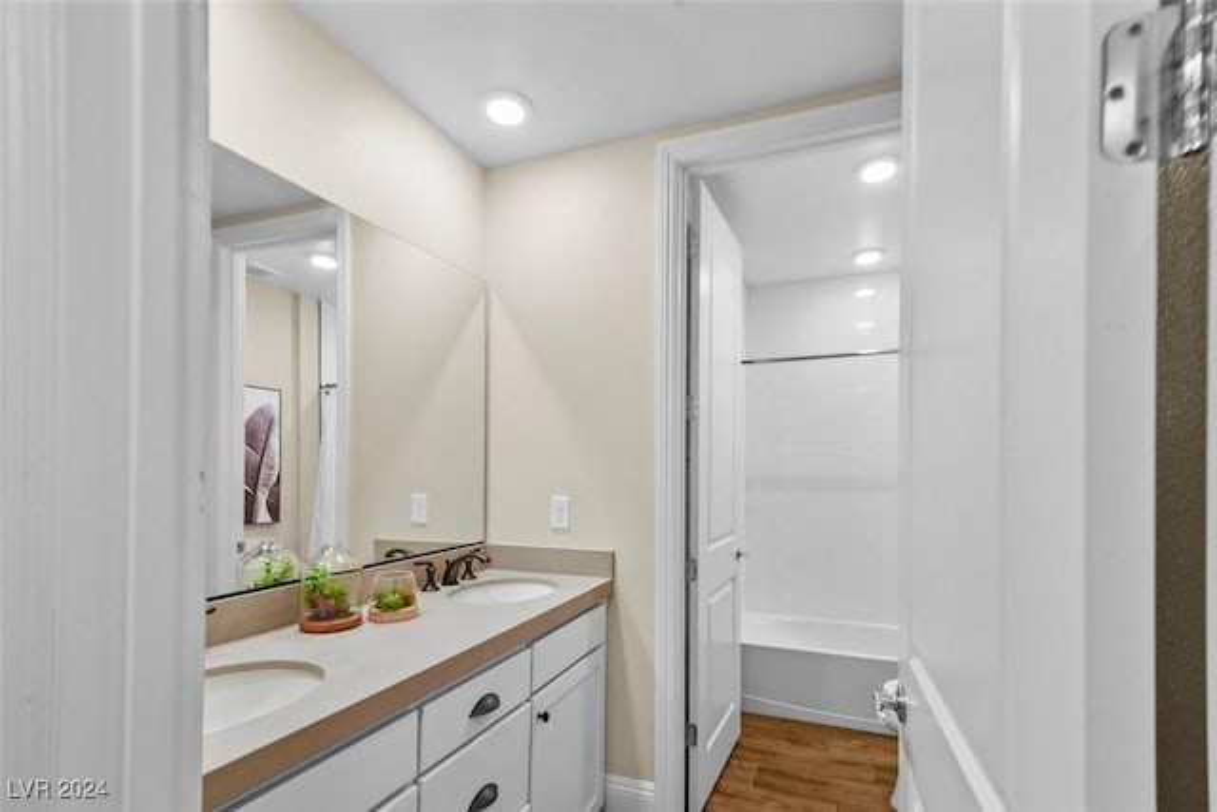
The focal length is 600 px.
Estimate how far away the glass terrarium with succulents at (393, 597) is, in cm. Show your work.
Opposite edges: (393, 570), (393, 622)
Real span ~ 14.2 cm
Span in pixels = 622 - 570 = 52 px
Distance from the camera = focal length * real span / span in pixels = 600 * 14.2 / 52 = 163.8 cm
